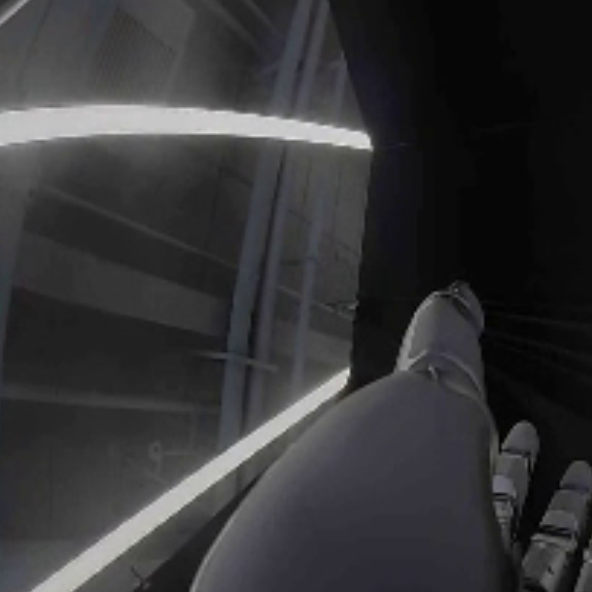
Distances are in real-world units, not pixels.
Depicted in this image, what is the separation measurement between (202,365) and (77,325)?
29.68 inches

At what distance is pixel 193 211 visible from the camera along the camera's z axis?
231.4cm

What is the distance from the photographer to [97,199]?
1.961 meters

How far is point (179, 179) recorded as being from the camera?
224.1cm

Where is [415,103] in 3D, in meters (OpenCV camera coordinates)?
(0.483, -0.684, 1.607)

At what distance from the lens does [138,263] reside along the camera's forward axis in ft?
6.962

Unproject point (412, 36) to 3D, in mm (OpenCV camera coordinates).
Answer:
(398, -815, 1378)

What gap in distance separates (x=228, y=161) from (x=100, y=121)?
1099 mm

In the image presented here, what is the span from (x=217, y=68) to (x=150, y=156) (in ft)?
2.144

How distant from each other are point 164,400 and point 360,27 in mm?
1826

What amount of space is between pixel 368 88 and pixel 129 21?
138.7 cm

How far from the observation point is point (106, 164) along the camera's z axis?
77.83 inches

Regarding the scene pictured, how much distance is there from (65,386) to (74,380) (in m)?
0.054

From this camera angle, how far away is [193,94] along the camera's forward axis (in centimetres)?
232.1

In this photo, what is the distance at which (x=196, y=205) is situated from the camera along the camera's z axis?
2323 millimetres

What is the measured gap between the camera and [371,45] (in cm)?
151.2

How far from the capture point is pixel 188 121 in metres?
1.614

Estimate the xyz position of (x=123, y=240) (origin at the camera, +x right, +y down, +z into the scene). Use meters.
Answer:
(-0.917, -0.245, 2.063)
